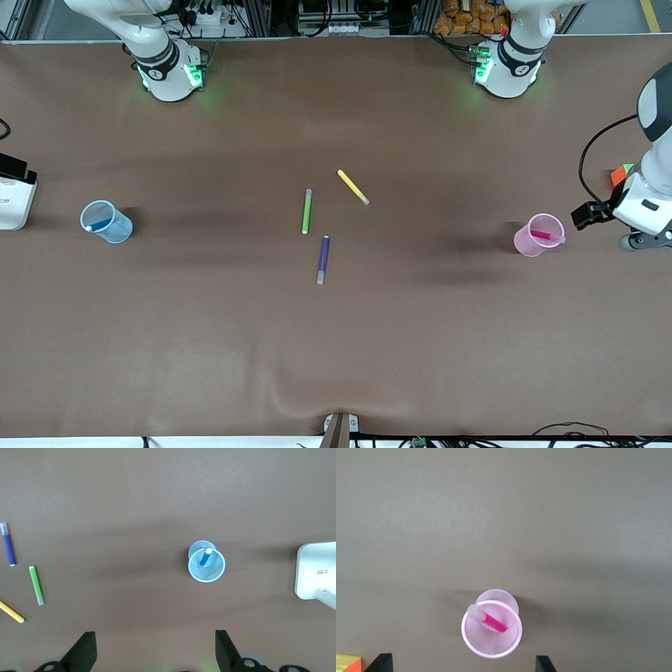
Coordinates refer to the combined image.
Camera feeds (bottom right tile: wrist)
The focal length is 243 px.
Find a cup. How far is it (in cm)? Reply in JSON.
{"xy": [492, 640], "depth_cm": 41.6}
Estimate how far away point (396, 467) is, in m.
0.439
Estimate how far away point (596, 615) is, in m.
0.430
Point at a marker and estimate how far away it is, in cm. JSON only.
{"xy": [490, 620], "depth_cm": 39.6}
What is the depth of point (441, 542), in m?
0.449
